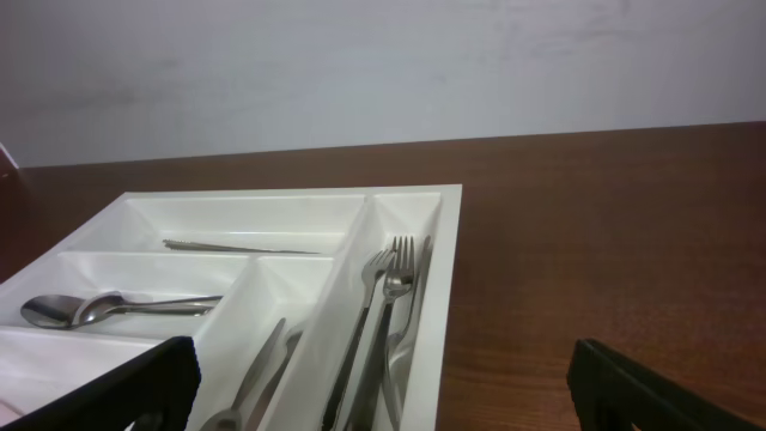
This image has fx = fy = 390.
<question>How far forward along the gripper's pointing direction does the spoon @ (49,310) sit relative to the gripper's fingertips? Report lengths in m. A rough figure will do. Answer in JSON.</question>
<answer>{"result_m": 0.23}</answer>
<question>how far to the fork @ (400,273) from the fingertips
Report lengths in m. A rough figure will do. Answer in JSON.</question>
<answer>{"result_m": 0.26}</answer>
<question>Is the spoon @ (49,310) sitting left or right of the fingertips? Answer in JSON.</question>
<answer>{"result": "left"}</answer>
